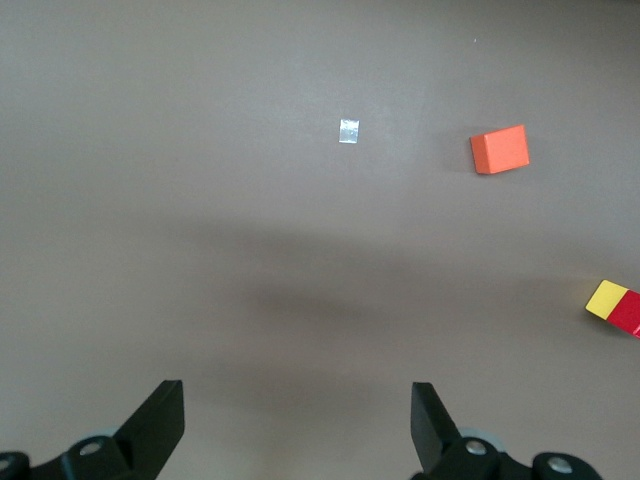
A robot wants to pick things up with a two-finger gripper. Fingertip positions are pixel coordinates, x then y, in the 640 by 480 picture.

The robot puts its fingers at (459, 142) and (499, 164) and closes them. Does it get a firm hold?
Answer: No

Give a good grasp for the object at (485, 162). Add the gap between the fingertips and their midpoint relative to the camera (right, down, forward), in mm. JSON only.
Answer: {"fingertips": [[497, 125], [500, 175]], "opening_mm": 64, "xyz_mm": [229, -122, 501]}

